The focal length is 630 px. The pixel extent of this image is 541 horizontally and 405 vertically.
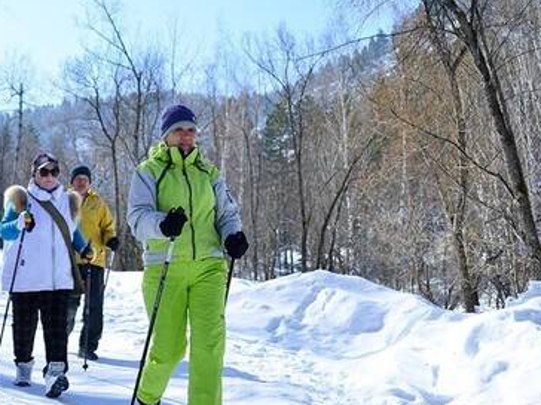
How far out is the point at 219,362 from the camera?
3913mm

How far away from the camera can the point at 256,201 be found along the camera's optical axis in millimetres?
30453

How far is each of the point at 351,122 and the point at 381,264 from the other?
7.32m

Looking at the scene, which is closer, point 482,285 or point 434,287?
point 482,285

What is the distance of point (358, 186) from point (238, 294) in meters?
14.3

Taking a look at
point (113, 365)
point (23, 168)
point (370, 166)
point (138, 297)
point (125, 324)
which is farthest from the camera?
point (23, 168)

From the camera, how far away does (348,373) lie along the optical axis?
650 cm

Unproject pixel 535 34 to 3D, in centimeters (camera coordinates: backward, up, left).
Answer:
(-1667, 436, -682)

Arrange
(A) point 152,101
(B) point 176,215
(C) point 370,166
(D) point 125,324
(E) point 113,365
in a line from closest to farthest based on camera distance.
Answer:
1. (B) point 176,215
2. (E) point 113,365
3. (D) point 125,324
4. (C) point 370,166
5. (A) point 152,101

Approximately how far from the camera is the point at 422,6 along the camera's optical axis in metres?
11.3

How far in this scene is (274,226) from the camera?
35.4 meters

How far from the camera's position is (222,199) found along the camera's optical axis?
4346 mm

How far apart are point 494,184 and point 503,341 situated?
11512 mm

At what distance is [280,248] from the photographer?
128ft

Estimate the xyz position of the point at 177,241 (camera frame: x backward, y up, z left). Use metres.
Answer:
(-4.06, -0.25, 0.61)

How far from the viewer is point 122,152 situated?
35.2 m

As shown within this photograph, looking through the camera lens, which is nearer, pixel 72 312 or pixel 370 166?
pixel 72 312

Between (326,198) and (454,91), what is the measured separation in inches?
750

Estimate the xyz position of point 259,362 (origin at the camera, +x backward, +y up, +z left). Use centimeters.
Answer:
(-697, -174, 14)

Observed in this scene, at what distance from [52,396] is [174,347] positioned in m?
1.60

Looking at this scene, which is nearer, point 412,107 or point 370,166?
point 412,107

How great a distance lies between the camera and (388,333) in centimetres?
764

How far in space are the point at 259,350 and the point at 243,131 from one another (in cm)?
2665
